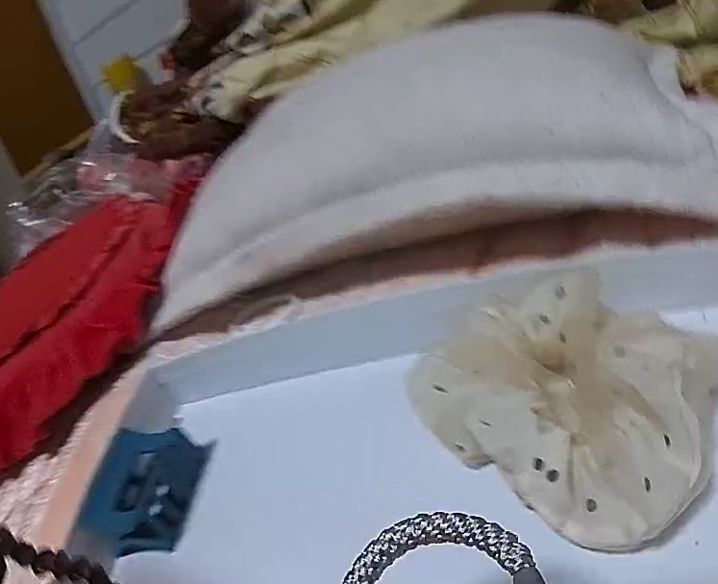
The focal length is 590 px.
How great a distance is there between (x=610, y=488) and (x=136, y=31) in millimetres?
1285

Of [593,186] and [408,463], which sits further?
[593,186]

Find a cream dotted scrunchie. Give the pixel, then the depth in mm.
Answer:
(578, 425), 186 mm

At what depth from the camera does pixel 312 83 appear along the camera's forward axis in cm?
45.7

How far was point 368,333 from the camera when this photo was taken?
306 mm

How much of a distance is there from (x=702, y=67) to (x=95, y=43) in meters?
1.17

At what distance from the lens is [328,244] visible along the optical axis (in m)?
0.36

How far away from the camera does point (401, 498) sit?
0.23 metres

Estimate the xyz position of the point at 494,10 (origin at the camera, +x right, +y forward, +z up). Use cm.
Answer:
(13.8, 67.2, 35.9)

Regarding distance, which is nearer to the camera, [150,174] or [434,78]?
[434,78]

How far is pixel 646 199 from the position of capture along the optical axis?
0.27 m

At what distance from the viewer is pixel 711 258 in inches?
9.32

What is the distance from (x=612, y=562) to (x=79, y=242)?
482 mm

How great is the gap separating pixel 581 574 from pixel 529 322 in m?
0.10

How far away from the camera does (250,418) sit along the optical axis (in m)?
0.32

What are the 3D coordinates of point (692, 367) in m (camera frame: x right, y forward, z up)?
(0.124, 0.196, -0.024)

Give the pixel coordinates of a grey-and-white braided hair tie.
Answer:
[414, 541]

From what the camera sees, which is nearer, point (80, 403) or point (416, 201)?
point (416, 201)

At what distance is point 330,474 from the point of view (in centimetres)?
25.8
